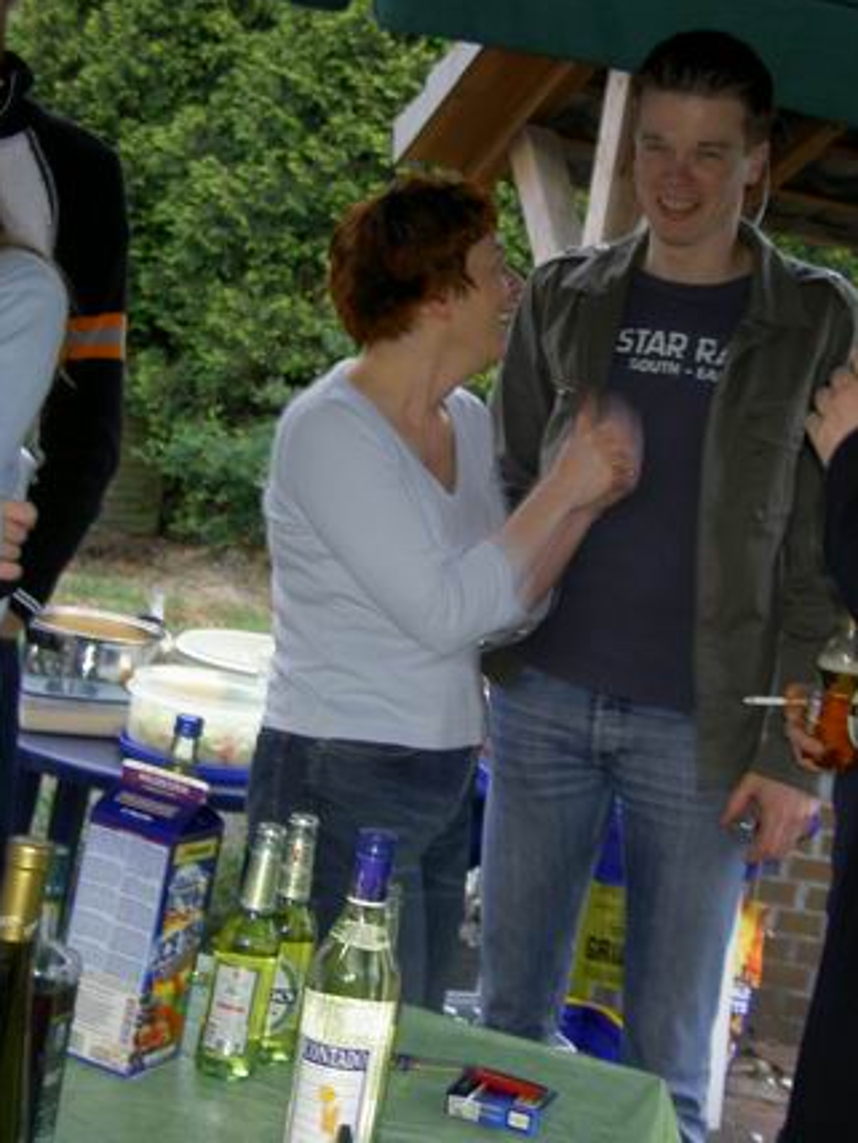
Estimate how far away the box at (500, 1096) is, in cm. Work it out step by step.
Edges: (450, 1085), (544, 1115)
Actual size ≈ 9.2 cm
Apparent size = √((544 - 450)² + (1115 - 1085)²) = 99 px
Focal length ≈ 1930 px
Depth = focal length · actual size / apparent size = 1930 · 9.2 / 99 = 179.4 cm
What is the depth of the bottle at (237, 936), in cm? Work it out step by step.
Edges: (263, 822), (224, 1080)
Actual size ≈ 24.2 cm
Apparent size = √((263 - 224)² + (1080 - 822)²) = 261 px
Depth = focal length · actual size / apparent size = 1930 · 24.2 / 261 = 179.0 cm
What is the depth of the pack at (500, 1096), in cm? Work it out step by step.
Edges: (449, 1086), (543, 1117)
Actual size ≈ 9.2 cm
Apparent size = √((543 - 449)² + (1117 - 1086)²) = 99 px
Depth = focal length · actual size / apparent size = 1930 · 9.2 / 99 = 179.4 cm
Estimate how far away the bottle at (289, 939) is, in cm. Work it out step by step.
Edges: (308, 813), (281, 1062)
Actual size ≈ 24.0 cm
Apparent size = √((308 - 281)² + (1062 - 813)²) = 250 px
Depth = focal length · actual size / apparent size = 1930 · 24.0 / 250 = 185.3 cm
